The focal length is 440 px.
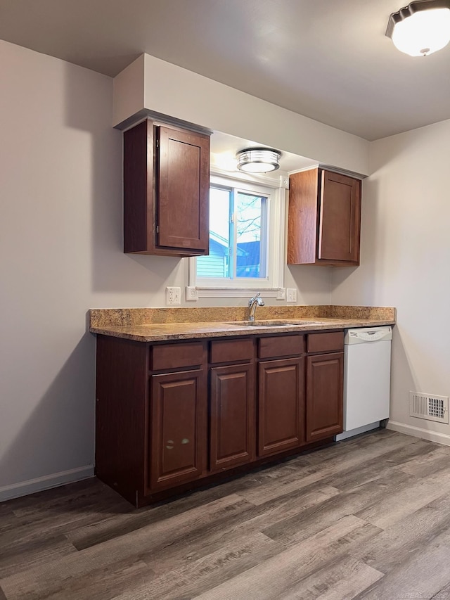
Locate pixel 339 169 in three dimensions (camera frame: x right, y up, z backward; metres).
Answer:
(0.92, 1.05, -3.58)

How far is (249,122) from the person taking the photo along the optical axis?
2877 millimetres

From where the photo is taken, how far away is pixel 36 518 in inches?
83.5

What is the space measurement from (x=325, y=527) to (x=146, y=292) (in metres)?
1.65

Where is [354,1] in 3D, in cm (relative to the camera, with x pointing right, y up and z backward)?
(57, 131, -195)

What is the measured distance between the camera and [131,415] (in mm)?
2270

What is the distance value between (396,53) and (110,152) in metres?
1.68

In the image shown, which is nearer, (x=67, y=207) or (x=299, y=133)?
(x=67, y=207)

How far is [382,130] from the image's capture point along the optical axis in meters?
3.51

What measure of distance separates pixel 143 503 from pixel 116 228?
1544 millimetres

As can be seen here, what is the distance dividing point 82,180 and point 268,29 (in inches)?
50.0

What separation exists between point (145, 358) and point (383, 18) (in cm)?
195

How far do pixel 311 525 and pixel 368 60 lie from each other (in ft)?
7.97

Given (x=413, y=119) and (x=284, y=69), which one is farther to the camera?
(x=413, y=119)

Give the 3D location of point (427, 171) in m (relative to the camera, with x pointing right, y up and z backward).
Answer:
(1.55, 0.98, -3.41)

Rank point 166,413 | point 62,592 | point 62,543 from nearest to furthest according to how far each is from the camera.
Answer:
point 62,592, point 62,543, point 166,413

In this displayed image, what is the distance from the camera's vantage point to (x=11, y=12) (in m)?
2.04

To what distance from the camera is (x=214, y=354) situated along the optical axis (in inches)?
96.3

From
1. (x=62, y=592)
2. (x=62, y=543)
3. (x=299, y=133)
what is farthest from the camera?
(x=299, y=133)

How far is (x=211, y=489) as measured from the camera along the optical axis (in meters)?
2.45

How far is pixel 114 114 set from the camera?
2646mm

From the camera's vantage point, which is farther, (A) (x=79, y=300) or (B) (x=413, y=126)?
(B) (x=413, y=126)

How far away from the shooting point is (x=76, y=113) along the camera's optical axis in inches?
99.8
